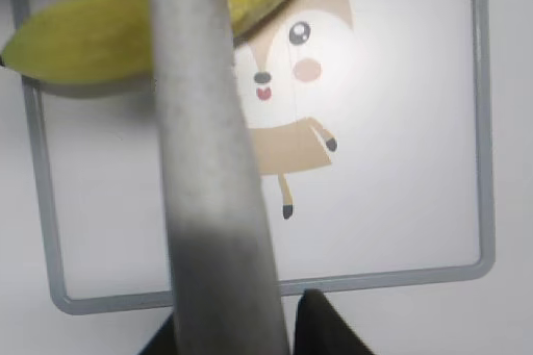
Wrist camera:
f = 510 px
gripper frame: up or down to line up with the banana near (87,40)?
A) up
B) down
A) up
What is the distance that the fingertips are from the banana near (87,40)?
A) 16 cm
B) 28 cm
A) 16 cm
